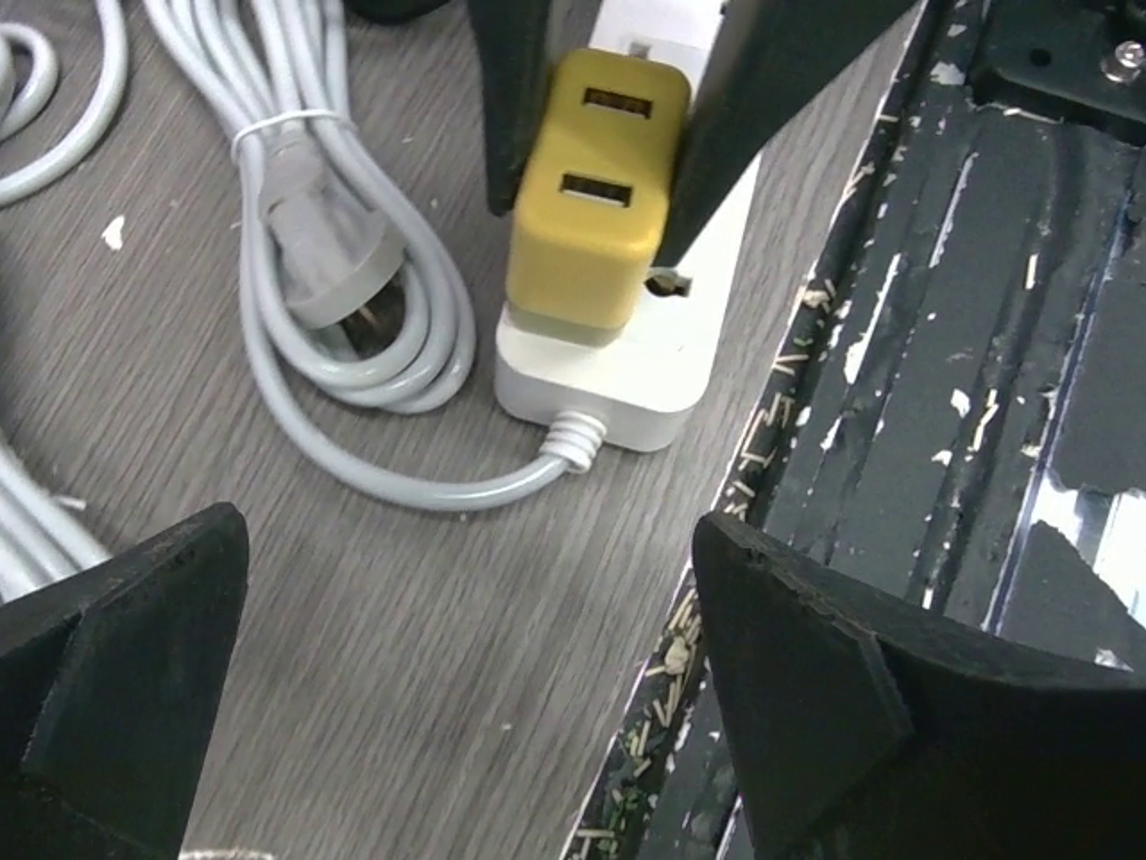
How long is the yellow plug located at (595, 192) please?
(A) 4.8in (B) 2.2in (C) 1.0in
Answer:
B
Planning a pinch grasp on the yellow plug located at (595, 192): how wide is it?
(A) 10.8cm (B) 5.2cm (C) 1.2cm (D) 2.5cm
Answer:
D
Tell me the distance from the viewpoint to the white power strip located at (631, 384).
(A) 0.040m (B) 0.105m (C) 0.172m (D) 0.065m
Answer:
C
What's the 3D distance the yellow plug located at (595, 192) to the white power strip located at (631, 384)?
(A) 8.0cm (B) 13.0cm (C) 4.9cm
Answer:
C
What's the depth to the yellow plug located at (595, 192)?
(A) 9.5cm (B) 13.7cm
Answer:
B
